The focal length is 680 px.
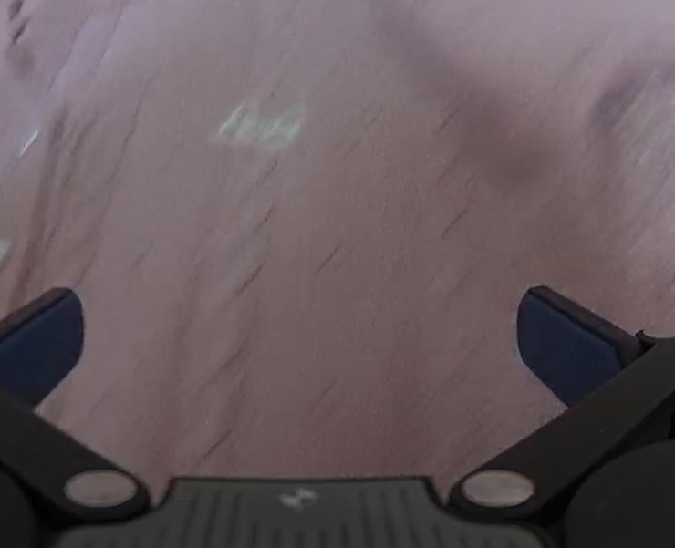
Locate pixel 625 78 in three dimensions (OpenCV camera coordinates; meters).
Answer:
(0.100, -0.063, 0.213)

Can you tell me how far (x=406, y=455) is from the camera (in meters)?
0.16

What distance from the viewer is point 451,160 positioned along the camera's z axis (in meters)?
0.21

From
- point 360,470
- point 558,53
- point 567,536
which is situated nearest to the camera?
point 567,536

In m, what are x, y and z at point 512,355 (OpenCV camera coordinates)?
(0.045, 0.022, 0.171)

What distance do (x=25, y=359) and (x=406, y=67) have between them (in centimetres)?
18.8

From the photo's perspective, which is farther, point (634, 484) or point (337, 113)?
point (337, 113)

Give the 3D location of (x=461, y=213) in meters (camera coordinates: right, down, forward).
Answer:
(0.037, -0.017, 0.200)

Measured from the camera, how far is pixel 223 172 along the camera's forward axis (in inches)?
9.35

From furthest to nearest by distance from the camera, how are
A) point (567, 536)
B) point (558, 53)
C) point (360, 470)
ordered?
point (558, 53) → point (360, 470) → point (567, 536)

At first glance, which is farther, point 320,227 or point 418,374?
point 320,227

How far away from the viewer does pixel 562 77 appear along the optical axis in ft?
0.72

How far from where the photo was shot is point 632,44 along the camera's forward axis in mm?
221

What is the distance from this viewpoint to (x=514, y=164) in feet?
0.67

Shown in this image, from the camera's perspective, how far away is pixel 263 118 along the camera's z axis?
0.819 ft

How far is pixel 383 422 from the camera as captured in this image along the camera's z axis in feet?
0.56

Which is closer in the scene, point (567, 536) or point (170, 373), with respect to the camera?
point (567, 536)

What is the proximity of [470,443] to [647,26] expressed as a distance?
168mm

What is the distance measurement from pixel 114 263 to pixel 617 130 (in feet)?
0.57

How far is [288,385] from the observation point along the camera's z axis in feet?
0.60

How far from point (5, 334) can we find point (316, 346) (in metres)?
0.10

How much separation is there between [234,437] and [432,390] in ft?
0.17

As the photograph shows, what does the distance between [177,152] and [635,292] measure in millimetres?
170
